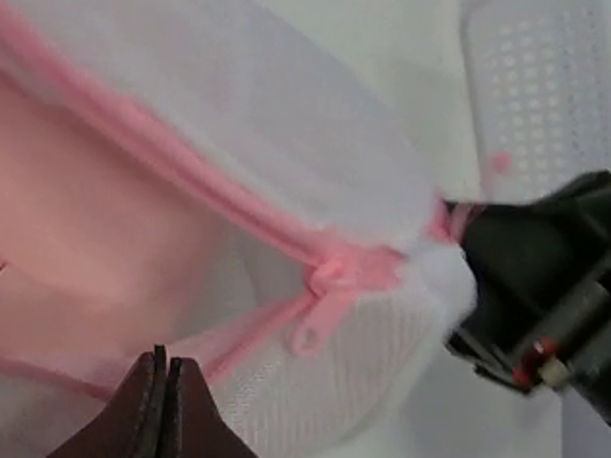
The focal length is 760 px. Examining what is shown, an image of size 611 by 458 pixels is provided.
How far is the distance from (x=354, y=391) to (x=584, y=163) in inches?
15.84

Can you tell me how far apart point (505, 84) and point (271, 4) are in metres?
0.249

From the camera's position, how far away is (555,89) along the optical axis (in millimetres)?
533

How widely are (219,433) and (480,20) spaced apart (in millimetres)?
511

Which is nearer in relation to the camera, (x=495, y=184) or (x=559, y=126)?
(x=559, y=126)

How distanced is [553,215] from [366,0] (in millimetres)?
202

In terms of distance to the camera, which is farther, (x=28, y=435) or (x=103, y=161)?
(x=103, y=161)

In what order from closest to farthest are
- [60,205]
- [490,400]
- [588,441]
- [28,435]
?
[28,435] → [60,205] → [490,400] → [588,441]

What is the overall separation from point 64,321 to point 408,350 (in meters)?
0.084

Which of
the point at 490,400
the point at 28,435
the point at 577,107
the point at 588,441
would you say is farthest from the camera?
the point at 588,441

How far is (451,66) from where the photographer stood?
1.819ft

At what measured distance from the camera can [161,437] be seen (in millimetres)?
97

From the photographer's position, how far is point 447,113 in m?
0.543

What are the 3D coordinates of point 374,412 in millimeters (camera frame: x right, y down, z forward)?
(16, 44, 182)

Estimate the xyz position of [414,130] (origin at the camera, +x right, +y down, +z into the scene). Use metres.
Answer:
(0.067, -0.061, 0.493)

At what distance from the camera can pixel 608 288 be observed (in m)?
0.295

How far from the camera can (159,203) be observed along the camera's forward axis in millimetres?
194

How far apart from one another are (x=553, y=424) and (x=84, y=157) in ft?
2.096

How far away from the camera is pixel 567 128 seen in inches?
21.05

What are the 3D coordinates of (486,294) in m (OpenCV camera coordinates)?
(0.067, 0.025, 0.297)

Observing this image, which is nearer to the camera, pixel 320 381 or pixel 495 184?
pixel 320 381

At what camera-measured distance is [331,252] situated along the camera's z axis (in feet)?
0.568

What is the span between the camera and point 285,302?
169mm
